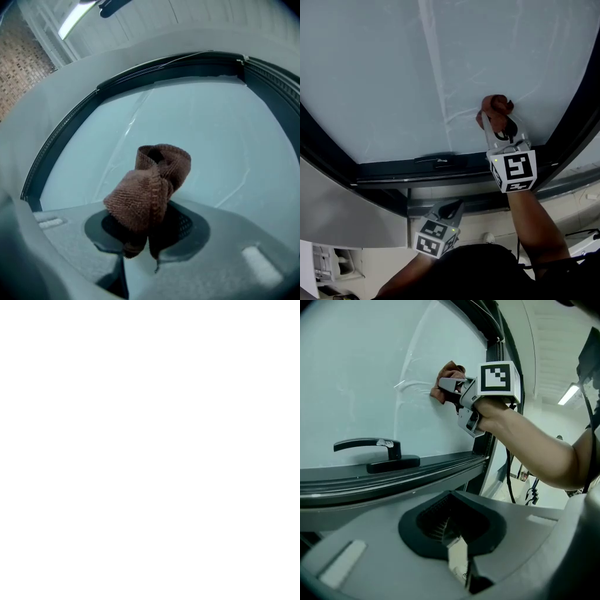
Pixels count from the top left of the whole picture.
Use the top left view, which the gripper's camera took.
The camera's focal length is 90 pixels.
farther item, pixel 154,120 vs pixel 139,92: pixel 139,92
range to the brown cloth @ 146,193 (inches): 2.2
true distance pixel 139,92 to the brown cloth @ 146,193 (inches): 17.6
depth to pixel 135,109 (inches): 11.2
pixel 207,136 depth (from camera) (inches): 5.6
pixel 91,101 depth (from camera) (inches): 18.6
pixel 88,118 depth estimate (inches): 17.5
